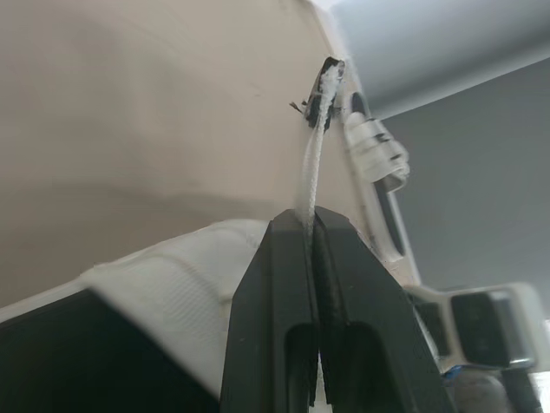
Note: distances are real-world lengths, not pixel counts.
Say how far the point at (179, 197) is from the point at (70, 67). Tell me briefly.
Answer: Roughly 6.8 cm.
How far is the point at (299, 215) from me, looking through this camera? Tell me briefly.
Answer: Approximately 8.6 cm.
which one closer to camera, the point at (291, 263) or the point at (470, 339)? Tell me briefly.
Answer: The point at (291, 263).
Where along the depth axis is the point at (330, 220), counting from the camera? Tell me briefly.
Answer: That's 8.1 cm.
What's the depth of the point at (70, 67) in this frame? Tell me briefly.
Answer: About 13.6 cm from the camera.
